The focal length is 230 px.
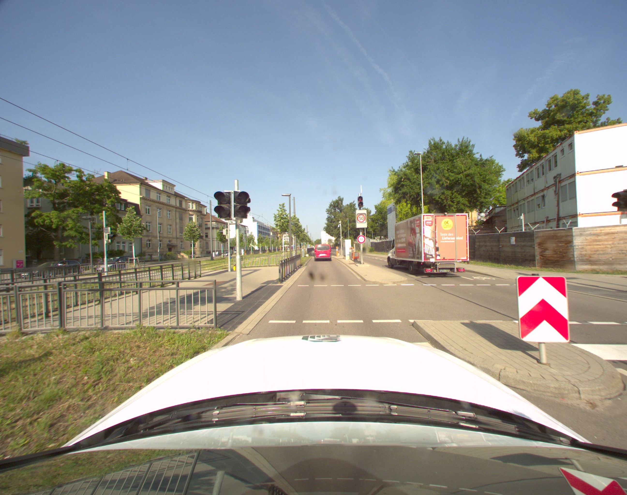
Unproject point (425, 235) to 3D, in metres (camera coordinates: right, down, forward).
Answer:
(4.84, -0.47, 10.56)

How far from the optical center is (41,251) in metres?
32.2

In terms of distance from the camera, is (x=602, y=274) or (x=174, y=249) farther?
(x=174, y=249)

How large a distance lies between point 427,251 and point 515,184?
2690 centimetres

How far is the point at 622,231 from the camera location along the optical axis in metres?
10.3

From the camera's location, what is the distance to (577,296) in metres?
6.85

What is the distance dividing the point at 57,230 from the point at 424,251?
45973mm

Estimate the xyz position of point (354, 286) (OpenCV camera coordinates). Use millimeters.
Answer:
(1419, 1509, 8948)

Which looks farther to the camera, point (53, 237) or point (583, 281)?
point (53, 237)

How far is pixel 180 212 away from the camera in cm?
6332

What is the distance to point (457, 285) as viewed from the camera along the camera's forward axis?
356 inches

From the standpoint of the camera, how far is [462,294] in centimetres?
712

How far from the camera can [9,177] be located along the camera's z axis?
27.3 m

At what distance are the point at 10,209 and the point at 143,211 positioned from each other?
23.2 metres

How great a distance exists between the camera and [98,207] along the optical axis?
32.5m

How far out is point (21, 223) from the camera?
92.6 ft

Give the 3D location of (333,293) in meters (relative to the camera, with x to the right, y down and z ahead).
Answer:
(0.52, 1.52, 7.65)

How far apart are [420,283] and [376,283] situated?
1752 millimetres

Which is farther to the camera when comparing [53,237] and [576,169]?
[53,237]

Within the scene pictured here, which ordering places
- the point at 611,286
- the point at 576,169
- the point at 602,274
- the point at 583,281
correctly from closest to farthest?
the point at 611,286 < the point at 583,281 < the point at 602,274 < the point at 576,169

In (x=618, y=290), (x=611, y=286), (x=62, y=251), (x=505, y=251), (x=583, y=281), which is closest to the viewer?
(x=618, y=290)

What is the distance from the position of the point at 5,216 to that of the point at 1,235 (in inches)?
87.9

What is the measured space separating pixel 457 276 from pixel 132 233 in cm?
2620
